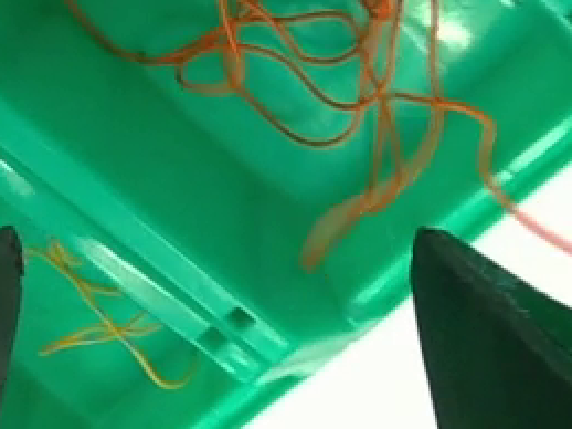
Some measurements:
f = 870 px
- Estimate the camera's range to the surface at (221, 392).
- 28.4 centimetres
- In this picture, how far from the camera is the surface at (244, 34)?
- 26.4 centimetres
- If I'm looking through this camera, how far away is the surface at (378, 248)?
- 26.6 centimetres
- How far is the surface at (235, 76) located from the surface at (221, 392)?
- 10.1 centimetres
